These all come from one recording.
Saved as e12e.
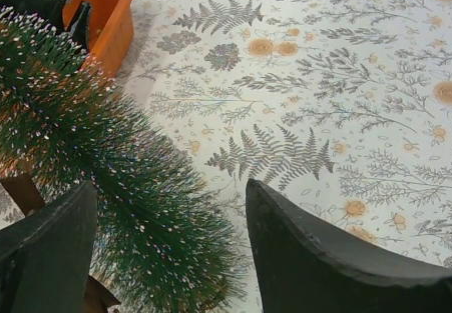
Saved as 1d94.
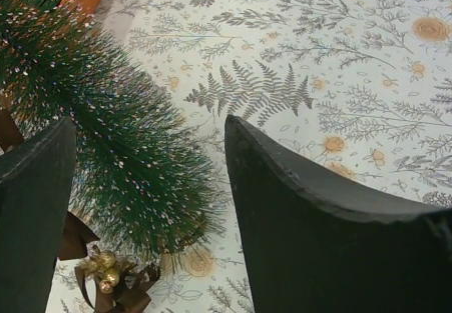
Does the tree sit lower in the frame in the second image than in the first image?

no

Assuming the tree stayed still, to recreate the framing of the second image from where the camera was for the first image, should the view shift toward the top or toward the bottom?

toward the bottom

